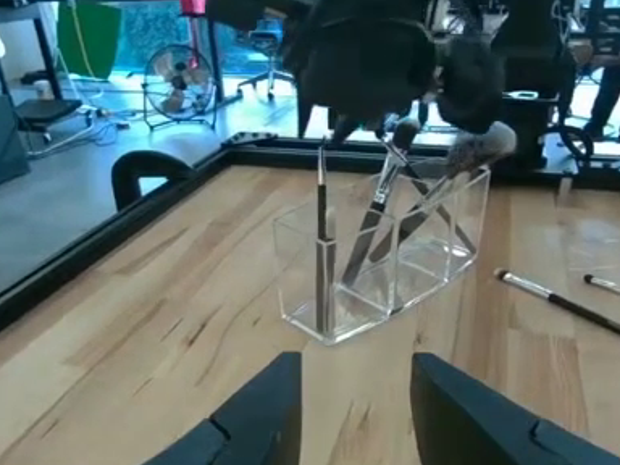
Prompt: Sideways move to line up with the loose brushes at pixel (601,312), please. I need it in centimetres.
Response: 20.1 cm to the right

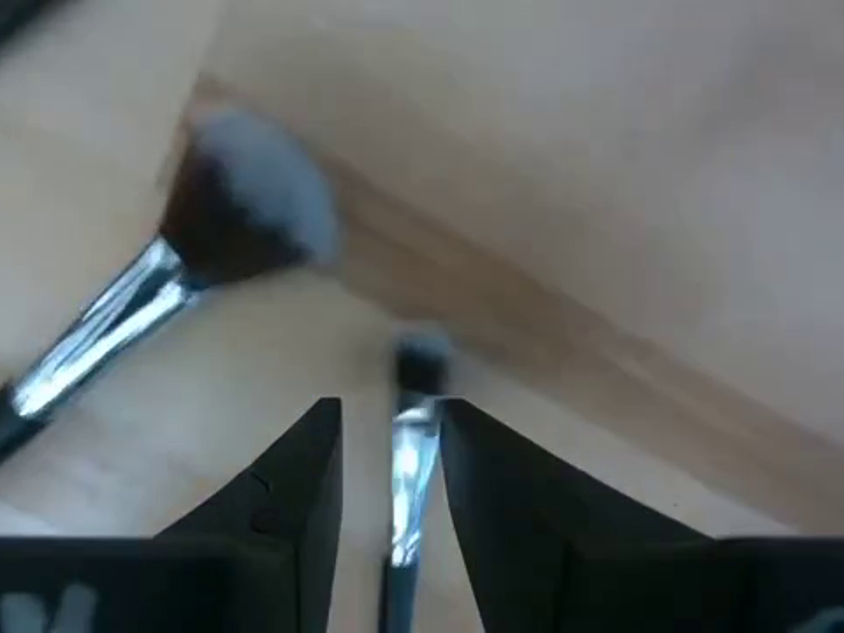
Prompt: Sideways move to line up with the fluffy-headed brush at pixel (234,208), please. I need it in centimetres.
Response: 3.0 cm to the left

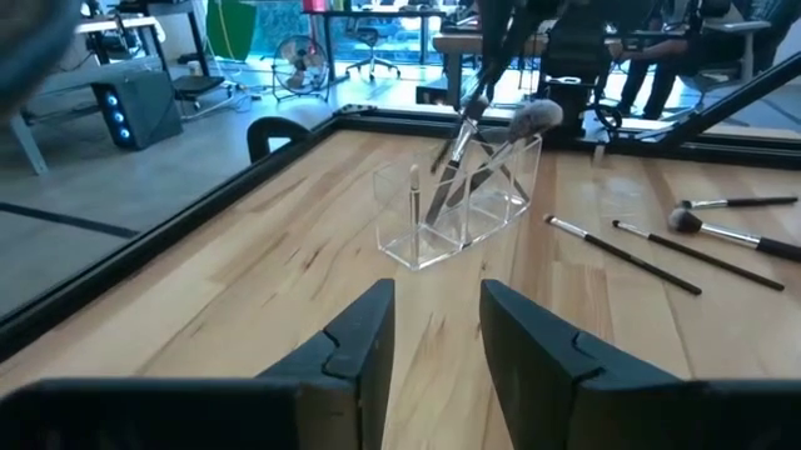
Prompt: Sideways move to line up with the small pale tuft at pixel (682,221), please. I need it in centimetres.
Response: 26.8 cm to the right

